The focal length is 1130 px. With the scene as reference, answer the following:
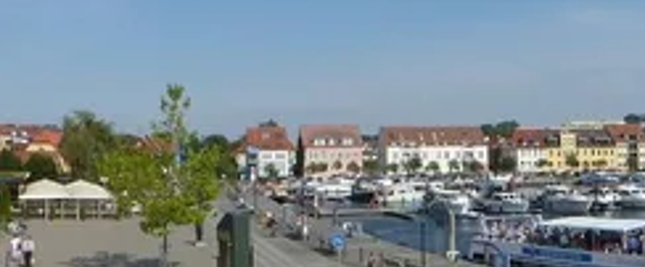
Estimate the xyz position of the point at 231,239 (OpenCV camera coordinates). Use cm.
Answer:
(-214, 253, 2760)

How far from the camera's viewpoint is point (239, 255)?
2730cm

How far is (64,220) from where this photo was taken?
74.3 metres

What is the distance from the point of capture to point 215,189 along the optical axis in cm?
4278

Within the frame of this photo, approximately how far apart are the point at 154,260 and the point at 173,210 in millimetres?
7238

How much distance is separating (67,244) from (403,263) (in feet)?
58.8

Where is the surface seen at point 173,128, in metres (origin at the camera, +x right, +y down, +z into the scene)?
(-5.81, -0.23, 45.59)

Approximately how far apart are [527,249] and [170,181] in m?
16.6

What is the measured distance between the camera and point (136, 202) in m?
42.5

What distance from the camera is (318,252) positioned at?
51.9 meters

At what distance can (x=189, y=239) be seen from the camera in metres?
58.5

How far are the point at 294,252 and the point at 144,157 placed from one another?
10777mm

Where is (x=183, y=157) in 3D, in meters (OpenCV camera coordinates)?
(-5.75, 0.98, 48.62)

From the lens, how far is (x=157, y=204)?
40.6m

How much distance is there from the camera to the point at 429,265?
4594 centimetres

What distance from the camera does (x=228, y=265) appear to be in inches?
1092
